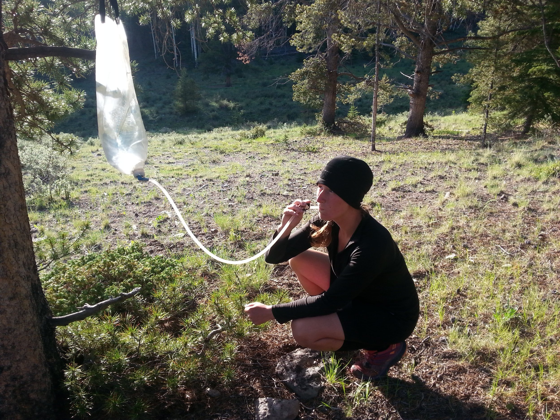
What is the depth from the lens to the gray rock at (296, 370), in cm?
249.6
